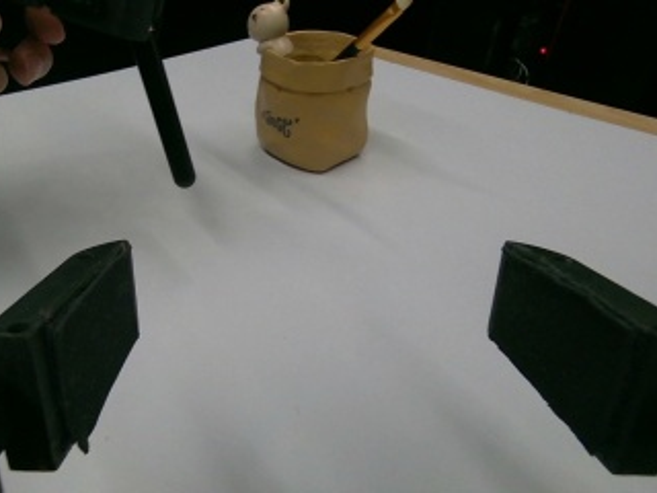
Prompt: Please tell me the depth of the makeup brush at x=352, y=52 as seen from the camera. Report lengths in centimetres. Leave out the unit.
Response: 27.1

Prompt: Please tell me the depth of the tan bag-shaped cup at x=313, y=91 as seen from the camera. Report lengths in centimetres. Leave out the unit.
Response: 28.0

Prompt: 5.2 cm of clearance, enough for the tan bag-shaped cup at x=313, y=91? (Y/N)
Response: N.

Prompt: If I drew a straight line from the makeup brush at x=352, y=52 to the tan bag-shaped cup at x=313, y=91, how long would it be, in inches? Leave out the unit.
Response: 1.3

